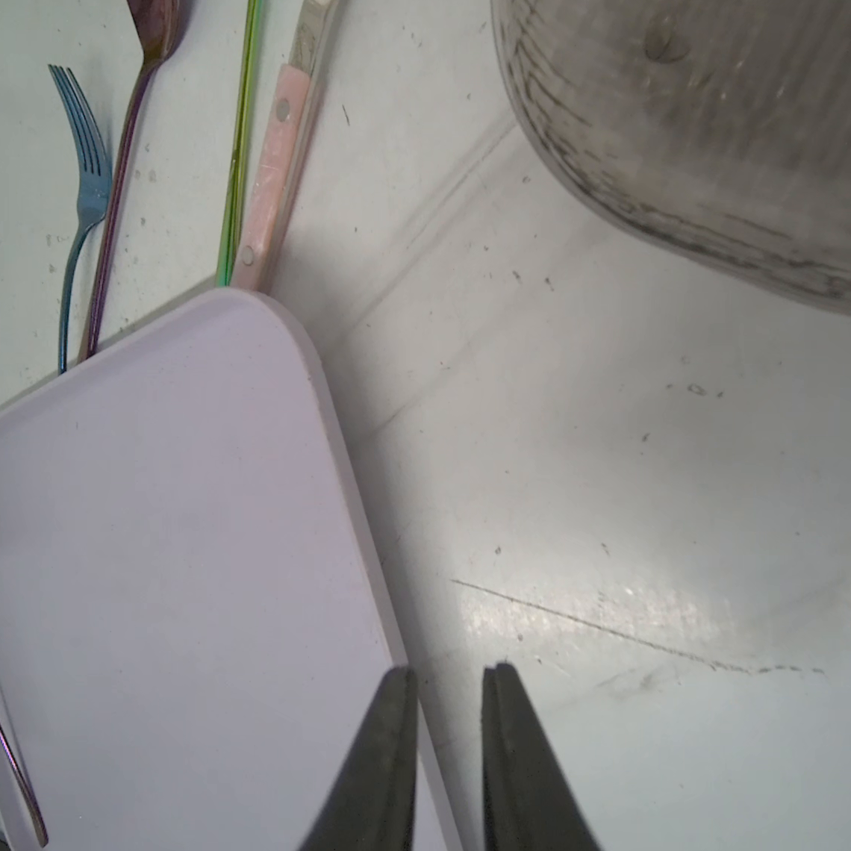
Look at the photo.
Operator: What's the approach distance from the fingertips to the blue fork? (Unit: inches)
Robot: 7.2 in
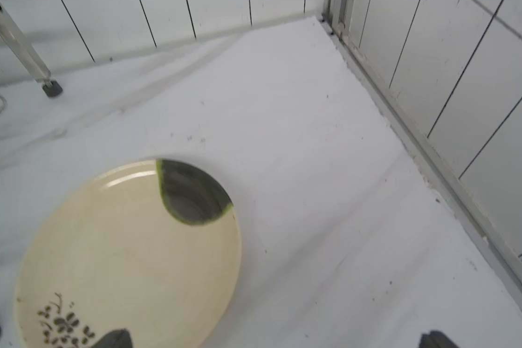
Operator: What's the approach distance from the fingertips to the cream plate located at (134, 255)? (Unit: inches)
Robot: 6.2 in
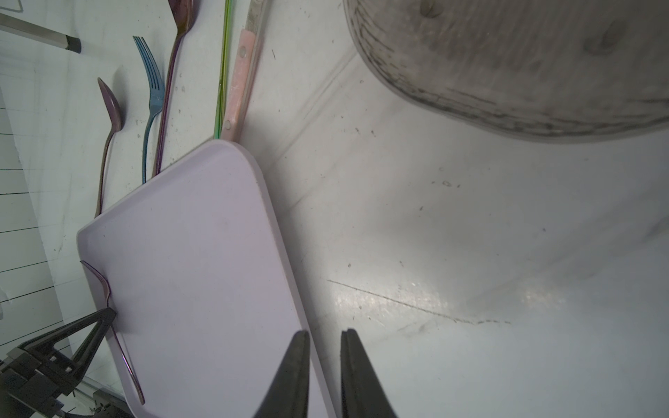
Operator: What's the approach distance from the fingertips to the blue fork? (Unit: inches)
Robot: 7.1 in
